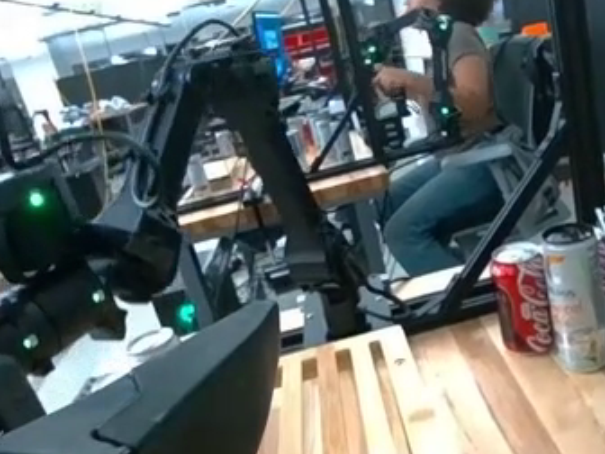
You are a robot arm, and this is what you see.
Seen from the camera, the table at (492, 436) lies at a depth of 0.558 metres.
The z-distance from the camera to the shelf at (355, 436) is 0.358 metres.
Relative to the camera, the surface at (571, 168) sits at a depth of 0.724 metres.
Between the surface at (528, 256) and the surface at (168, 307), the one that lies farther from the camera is the surface at (168, 307).
